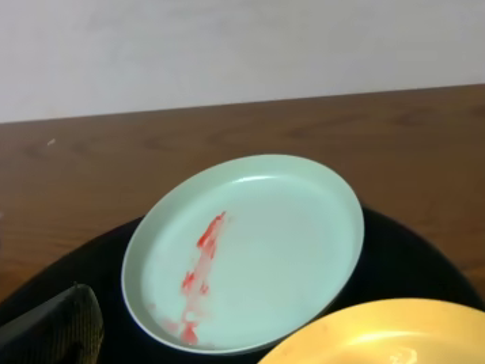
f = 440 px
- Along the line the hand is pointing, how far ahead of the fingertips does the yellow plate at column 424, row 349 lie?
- Looks like 4.2 inches.
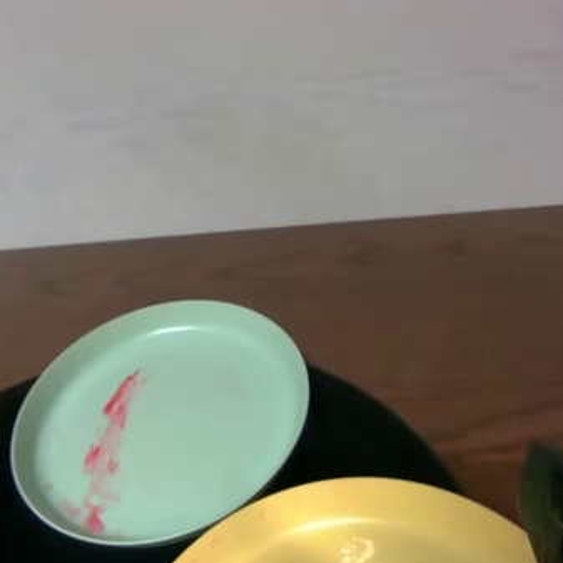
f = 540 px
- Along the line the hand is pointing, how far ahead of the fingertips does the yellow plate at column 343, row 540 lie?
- Looks like 4.3 inches.
